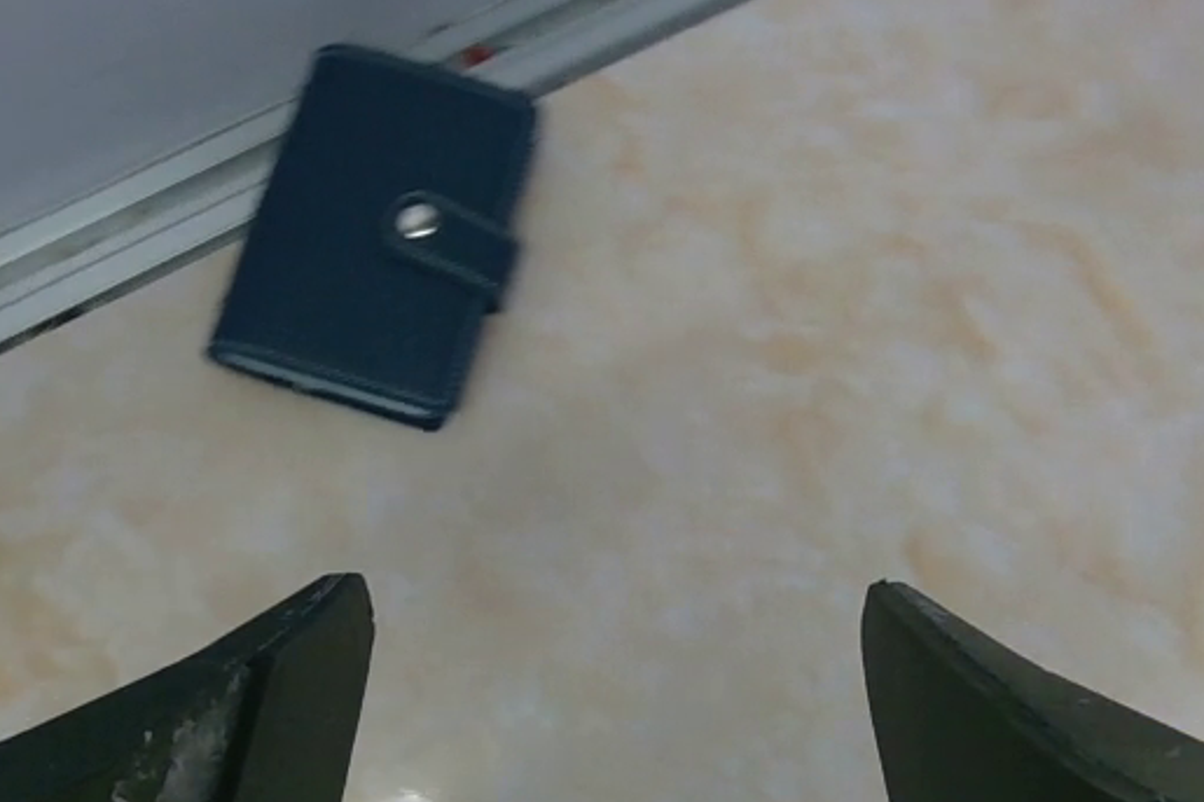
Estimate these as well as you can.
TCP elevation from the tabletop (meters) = 0.154
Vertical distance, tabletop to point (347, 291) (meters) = 0.018
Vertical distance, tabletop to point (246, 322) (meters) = 0.017
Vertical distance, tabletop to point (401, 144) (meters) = 0.020
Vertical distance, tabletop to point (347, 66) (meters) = 0.020
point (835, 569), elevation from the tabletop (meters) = 0.000
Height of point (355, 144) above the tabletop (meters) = 0.019
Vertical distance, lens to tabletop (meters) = 0.304
